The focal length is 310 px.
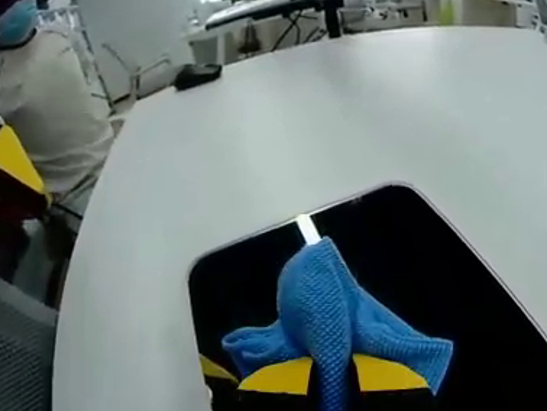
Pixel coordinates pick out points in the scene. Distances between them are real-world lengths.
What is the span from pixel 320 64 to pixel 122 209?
1.228 feet

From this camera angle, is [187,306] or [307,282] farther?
[187,306]

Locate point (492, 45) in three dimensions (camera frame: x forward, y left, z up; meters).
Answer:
(0.461, -0.451, 0.358)

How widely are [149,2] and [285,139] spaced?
12.005 feet

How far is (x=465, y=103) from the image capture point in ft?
0.926

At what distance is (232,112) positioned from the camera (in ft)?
1.255

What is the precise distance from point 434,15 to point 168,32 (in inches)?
128.66

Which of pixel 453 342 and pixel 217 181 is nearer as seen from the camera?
pixel 453 342

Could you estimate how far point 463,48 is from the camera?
0.449 meters

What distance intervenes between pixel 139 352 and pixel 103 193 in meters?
0.223

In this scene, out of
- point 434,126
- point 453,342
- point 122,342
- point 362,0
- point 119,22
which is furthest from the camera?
point 119,22

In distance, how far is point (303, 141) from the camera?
285 millimetres

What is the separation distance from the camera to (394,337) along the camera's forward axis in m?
0.105

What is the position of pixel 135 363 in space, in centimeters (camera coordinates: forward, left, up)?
(15.5, 8.8, -9.4)

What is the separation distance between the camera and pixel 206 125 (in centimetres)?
37.2

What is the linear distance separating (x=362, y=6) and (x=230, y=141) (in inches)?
115.63

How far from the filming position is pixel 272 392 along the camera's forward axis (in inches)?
3.18

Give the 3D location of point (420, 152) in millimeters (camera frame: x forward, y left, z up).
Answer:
(233, -122, 46)

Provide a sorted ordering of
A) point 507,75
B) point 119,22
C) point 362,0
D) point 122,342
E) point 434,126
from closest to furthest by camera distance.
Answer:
point 122,342 → point 434,126 → point 507,75 → point 362,0 → point 119,22

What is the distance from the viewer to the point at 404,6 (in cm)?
292.3

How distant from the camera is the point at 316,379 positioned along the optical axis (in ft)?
0.312

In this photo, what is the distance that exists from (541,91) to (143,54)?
12.062 ft

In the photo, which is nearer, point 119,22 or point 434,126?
point 434,126
